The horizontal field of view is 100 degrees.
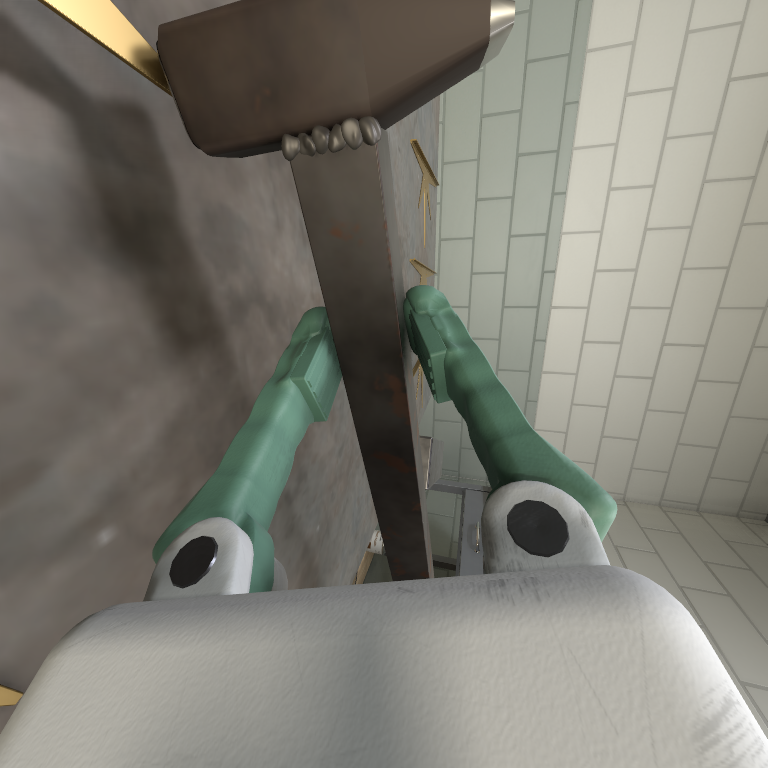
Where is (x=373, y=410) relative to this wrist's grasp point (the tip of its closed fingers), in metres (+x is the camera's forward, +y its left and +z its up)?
(0.000, 0.001, -0.034)

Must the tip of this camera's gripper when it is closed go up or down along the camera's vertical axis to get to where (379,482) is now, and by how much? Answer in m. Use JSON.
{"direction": "down", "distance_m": 0.072}

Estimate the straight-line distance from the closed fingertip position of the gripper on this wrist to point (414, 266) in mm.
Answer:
444

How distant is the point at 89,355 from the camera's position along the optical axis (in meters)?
0.095

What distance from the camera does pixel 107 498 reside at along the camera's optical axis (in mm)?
102

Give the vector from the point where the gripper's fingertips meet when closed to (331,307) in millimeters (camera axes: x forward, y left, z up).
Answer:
(-23, 15, 4)

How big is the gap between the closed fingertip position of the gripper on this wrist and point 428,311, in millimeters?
29

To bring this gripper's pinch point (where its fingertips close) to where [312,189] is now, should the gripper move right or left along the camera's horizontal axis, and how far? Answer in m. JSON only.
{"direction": "left", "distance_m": 0.017}

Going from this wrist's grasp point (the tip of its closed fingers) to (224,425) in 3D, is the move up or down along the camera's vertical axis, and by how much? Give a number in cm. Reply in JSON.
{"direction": "down", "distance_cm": 4.2}

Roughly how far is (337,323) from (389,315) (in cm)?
1.9

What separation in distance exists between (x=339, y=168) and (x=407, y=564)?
0.673 ft

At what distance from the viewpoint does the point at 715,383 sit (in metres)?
2.019

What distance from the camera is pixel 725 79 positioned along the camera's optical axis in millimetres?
1625

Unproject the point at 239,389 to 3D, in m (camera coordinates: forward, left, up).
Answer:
(0.157, 0.071, -0.003)

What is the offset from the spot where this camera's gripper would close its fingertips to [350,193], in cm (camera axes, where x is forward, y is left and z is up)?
(-4.3, 0.6, 3.1)

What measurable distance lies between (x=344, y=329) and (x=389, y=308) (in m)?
0.018

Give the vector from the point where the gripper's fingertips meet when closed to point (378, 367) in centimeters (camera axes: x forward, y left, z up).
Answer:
(-1.2, -0.1, -1.6)

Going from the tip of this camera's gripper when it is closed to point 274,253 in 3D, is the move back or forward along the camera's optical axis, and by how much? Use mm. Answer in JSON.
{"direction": "forward", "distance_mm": 42}

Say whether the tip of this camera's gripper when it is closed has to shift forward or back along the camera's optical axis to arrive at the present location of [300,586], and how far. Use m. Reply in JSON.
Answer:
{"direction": "forward", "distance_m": 0.098}

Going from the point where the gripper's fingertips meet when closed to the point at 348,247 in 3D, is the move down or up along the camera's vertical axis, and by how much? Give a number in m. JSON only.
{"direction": "up", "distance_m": 0.019}
